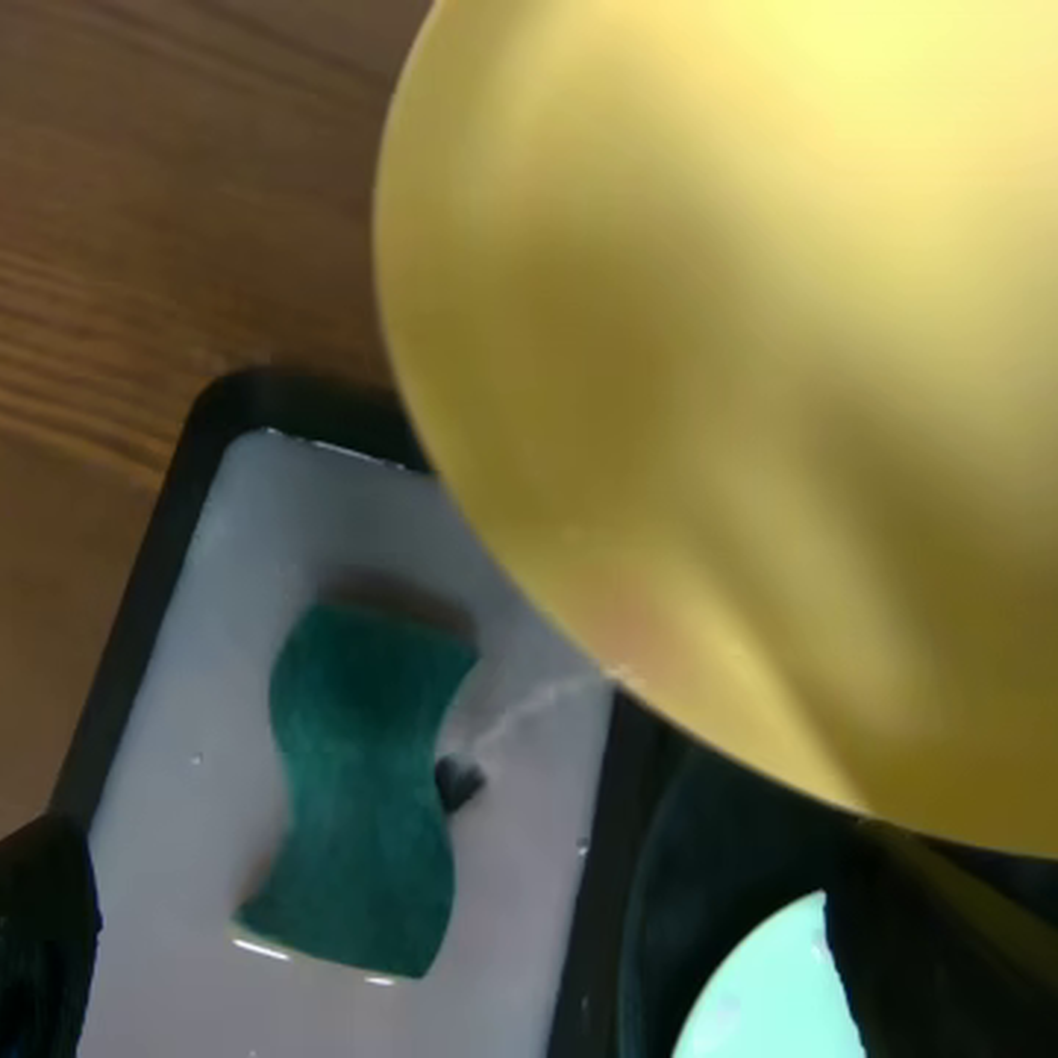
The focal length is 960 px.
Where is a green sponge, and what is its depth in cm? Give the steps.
Position in the image: (351, 906)
Edge pixels: (337, 962), (386, 615)
Size in pixels = sqrt((386 - 337)^2 + (962 - 615)^2) = 350 px
Real size ≈ 11.2 cm
Depth = focal length * real size / size in pixels = 960 * 11.2 / 350 = 30.7 cm
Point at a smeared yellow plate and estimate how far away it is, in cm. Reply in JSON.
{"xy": [891, 283], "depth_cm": 14.4}
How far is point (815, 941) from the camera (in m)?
0.342
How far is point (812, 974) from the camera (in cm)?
34.4
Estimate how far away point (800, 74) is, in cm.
13.0
